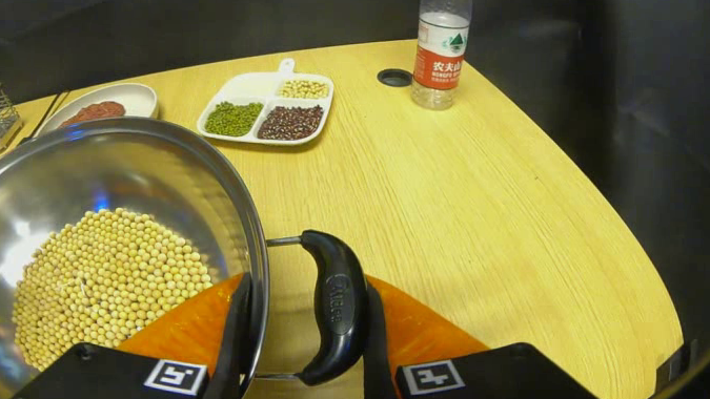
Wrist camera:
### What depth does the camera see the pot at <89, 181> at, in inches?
About 7.8 inches

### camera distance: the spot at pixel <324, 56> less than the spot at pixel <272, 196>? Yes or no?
No

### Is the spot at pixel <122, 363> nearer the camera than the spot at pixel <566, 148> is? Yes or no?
Yes

